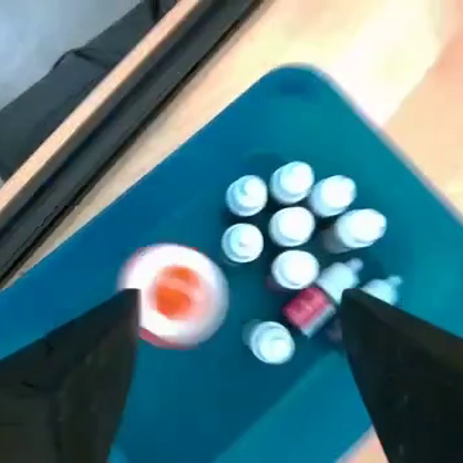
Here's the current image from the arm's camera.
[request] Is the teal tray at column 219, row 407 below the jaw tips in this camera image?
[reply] Yes.
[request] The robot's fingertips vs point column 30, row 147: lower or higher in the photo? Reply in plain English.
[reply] In the photo, the robot's fingertips appear lower than point column 30, row 147.
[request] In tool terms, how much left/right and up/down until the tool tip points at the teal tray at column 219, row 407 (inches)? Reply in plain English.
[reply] Roughly 0.1 inches left and 3.7 inches down.
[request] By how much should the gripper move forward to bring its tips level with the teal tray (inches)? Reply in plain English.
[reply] Close to 2.7 inches.
